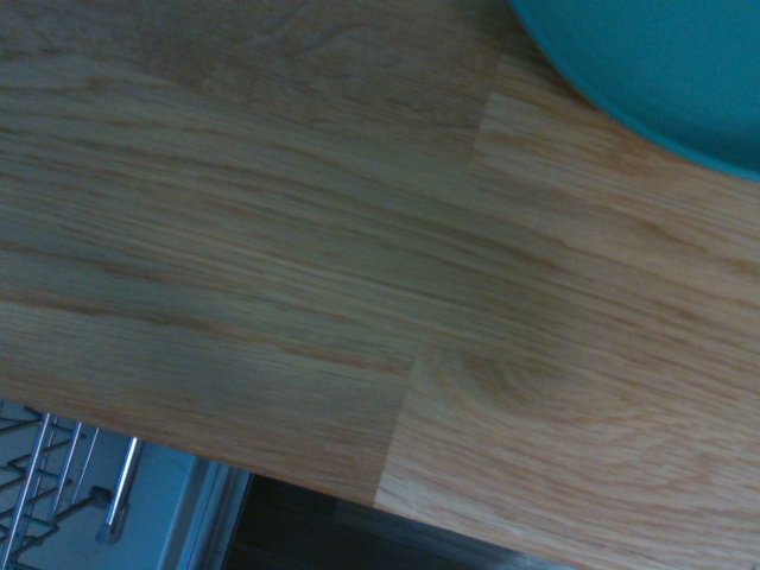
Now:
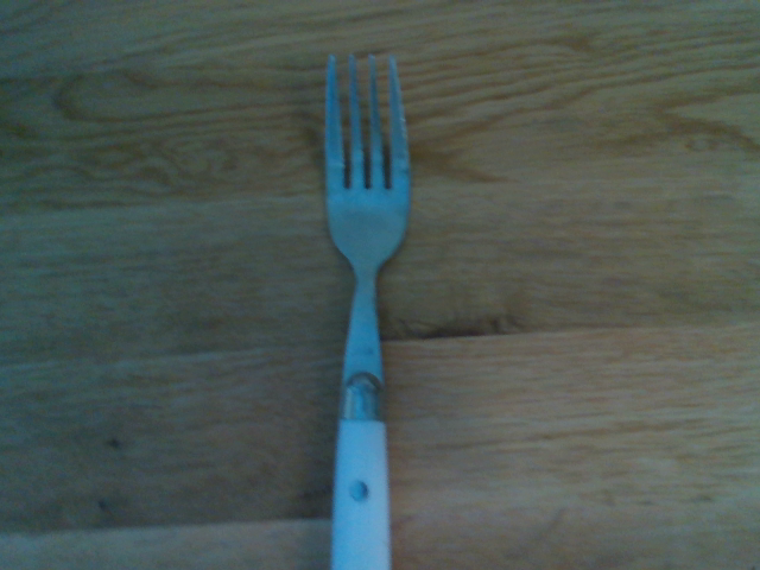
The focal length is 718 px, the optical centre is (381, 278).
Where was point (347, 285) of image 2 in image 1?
out of view
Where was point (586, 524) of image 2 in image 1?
out of view
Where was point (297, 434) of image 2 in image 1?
out of view
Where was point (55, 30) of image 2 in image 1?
out of view
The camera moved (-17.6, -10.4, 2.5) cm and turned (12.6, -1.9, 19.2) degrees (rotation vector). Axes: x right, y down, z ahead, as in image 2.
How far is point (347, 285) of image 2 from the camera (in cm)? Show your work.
In image 1: out of view, so can't triangulate
Estimated depth ≈ 22.8 cm
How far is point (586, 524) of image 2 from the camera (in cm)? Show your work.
In image 1: out of view, so can't triangulate
Estimated depth ≈ 20.7 cm
